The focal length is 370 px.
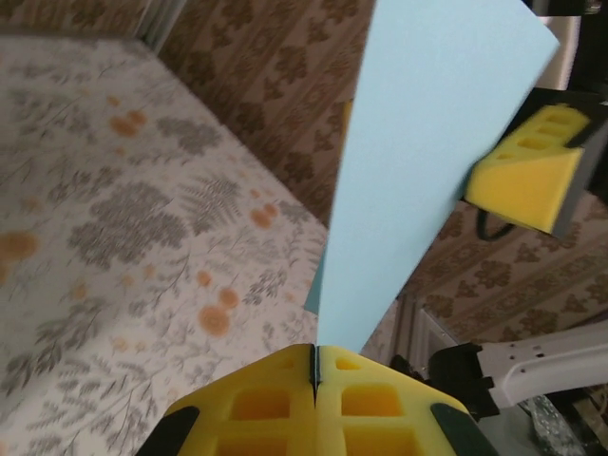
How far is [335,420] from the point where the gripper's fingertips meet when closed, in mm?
35

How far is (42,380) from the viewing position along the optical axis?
286 mm

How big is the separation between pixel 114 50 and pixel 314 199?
45.0cm

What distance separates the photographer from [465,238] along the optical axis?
71.7cm

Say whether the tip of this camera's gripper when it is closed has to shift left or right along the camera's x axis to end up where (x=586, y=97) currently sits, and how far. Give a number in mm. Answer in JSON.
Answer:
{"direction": "right", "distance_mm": 121}

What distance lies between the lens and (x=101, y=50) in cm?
59.3

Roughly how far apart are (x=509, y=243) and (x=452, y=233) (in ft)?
0.34

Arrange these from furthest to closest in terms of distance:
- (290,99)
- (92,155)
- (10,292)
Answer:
(290,99) > (92,155) > (10,292)

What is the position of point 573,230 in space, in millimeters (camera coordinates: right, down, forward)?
(473, 3, 651)

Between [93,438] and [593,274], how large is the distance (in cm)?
79.7

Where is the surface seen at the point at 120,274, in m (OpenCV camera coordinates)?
(-0.195, 0.047, 0.383)

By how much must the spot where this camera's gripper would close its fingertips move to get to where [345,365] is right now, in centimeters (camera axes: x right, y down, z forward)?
(0.6, -0.5, -1.4)

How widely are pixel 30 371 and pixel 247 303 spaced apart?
236mm

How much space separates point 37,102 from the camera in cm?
44.6

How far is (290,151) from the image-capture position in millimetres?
760

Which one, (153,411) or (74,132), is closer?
(153,411)

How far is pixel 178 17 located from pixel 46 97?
37.1 cm

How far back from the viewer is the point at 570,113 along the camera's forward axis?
6.10 inches

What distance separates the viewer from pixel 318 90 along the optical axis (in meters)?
0.69

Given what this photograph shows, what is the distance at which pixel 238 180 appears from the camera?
0.63m

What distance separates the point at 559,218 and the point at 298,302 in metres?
0.42

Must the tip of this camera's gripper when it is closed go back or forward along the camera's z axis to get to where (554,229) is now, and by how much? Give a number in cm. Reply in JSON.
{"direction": "forward", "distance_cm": 5.7}

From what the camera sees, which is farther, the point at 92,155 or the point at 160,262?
the point at 92,155

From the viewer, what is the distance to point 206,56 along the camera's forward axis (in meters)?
0.74

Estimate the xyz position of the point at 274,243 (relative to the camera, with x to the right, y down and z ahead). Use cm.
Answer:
(-5.3, 2.4, 58.9)

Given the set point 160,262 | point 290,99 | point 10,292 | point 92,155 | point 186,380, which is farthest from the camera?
point 290,99

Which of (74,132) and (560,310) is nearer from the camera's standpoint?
(74,132)
